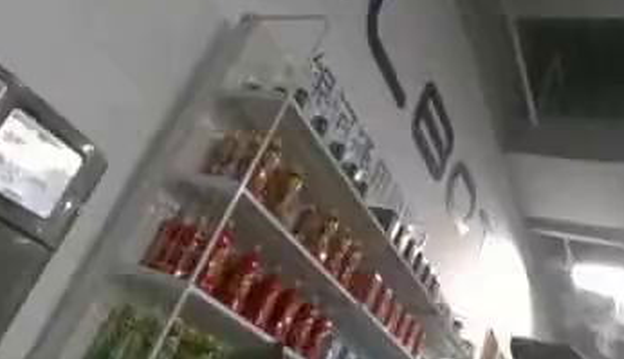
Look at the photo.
Query: Check whether the surface at <309, 289> lies at a greater depth than the surface at <345, 33>. Write 1 for yes and 0 for no.
Result: 0
Query: how far away is the surface at <498, 94> from the camera in this shot
Answer in a sentence.
Result: It's about 4.77 metres away.
Query: the surface at <399, 255> further from lens than the surface at <110, 262>
Write 1 for yes and 0 for no.
Result: 1
Query: What depth does the camera see the surface at <522, 4> at? Answer in a sentence.
Result: The surface at <522, 4> sits about 4.18 metres away.
Query: Calculate the distance from the surface at <608, 230> to the surface at <399, 255>. Tell me briefly.
Result: Roughly 3.90 metres in a straight line.
Query: Distance of the surface at <608, 230> from the lens? Tell me briefly.
Result: About 5.63 metres from the camera.
Query: Distance of the surface at <522, 4> relative to the surface at <345, 33>? Tell me briefly.
Result: Just about 2.04 metres.
